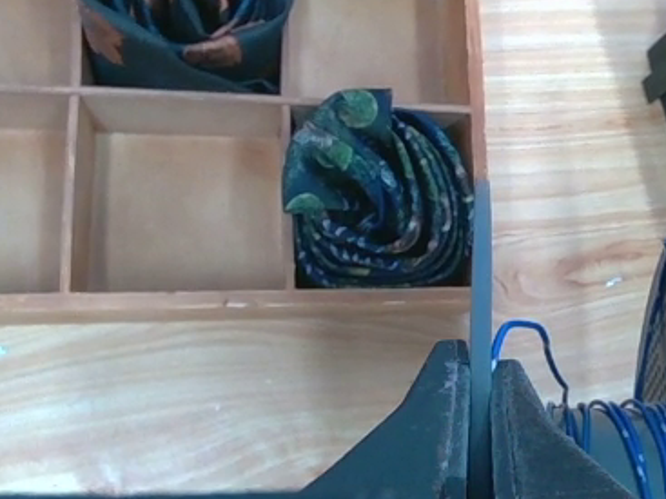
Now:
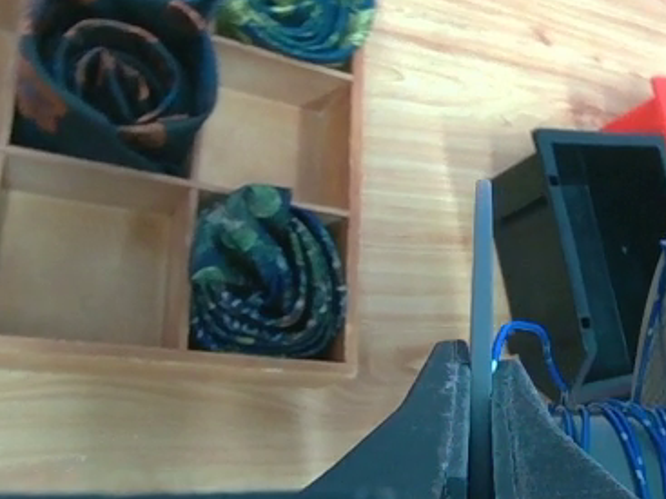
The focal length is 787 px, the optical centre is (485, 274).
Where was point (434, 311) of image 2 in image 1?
[598, 211]
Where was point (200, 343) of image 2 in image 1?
[309, 280]
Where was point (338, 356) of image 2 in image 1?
[468, 279]
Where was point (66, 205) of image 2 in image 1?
[168, 142]
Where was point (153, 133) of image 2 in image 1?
[225, 48]
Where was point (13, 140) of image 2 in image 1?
[90, 79]
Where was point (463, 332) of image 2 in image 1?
[634, 233]
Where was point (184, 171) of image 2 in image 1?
[276, 86]
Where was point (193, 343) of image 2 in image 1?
[301, 281]
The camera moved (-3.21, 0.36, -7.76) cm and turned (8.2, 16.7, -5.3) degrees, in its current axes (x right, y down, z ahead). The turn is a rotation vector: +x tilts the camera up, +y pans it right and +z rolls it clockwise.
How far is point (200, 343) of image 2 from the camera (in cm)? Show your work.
Match in image 1: (309, 280)
Lens distortion: small
Without the rotation = (309, 280) rotated by (-8.2, -16.7, 5.3) degrees = (34, 372)
Parallax in x = 34 - 200 = -166 px
Pixels from centre = 34 - 485 = -451 px
Depth = (focal length * move right - pixels from centre * move ahead) / parallax = (787 * (-3.21) - (-451) * (-7.76)) / (-166) = (-2526.27 - 3499.76) / (-166) = -6026.03 / (-166) = 36.3 cm
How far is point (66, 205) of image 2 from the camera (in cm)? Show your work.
Match in image 1: (168, 142)
Lens distortion: small
Without the rotation = (168, 142) rotated by (-8.2, -16.7, 5.3) degrees = (-123, 198)
Parallax in x = -123 - 66 = -189 px
Pixels from centre = -123 - 485 = -608 px
Depth = (focal length * move right - pixels from centre * move ahead) / parallax = (787 * (-3.21) - (-608) * (-7.76)) / (-189) = (-2526.27 - 4718.08) / (-189) = -7244.35 / (-189) = 38.3 cm
